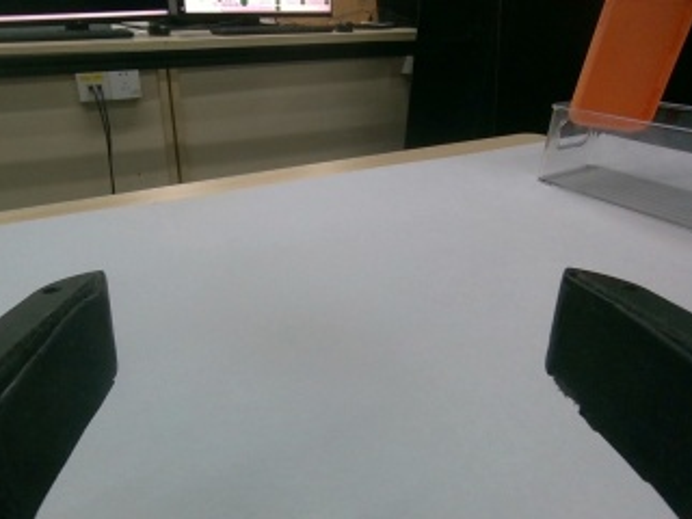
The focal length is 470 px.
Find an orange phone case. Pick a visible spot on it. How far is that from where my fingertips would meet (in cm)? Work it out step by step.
Where the fingertips would meet: pixel (324, 290), depth ≈ 11.4 cm
Orange phone case: pixel (636, 59), depth ≈ 41.1 cm
Forward = object depth − fingertip depth = 41.1 − 11.4 = 29.7 cm
Right of the fingertips ≈ 30.2 cm
Down from the fingertips ≈ -18.4 cm
Total distance = √(forward² + right² + down²) = √(29.7² + 30.2² + (-18.4)²) = 46.2 cm
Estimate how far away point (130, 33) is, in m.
1.462
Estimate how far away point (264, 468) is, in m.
0.184
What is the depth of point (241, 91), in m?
1.530
